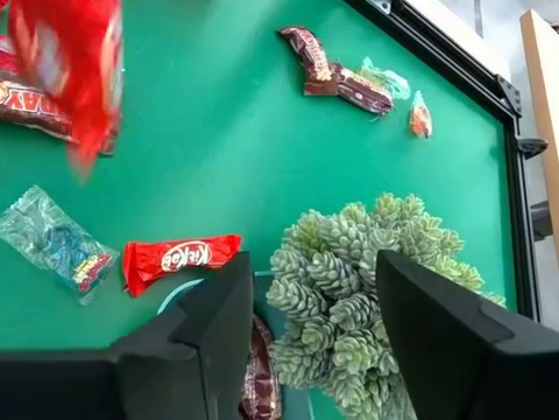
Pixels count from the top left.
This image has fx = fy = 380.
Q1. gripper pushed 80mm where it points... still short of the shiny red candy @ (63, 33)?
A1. Nope.

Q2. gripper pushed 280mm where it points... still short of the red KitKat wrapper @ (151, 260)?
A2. Nope.

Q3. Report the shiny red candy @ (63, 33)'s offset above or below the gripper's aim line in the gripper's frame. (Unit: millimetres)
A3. Should be 66mm up.

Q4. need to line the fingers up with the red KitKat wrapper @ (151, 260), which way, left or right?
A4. I'm going with left.

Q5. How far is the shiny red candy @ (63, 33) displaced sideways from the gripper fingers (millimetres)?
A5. It comes to 82mm to the left.

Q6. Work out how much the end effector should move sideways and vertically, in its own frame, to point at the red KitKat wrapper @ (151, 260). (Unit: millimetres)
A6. It's 94mm to the left and 66mm down.

